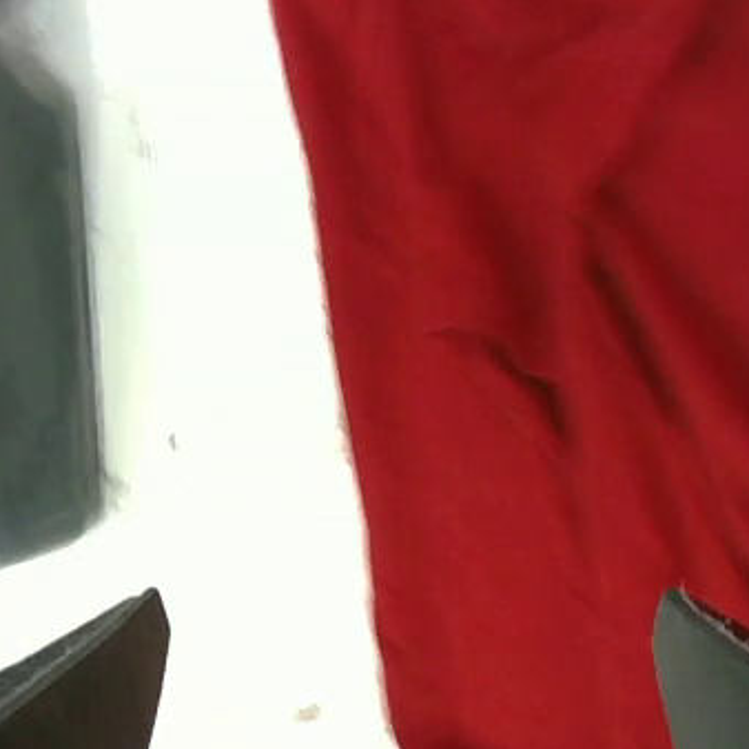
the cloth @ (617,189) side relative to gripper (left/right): right
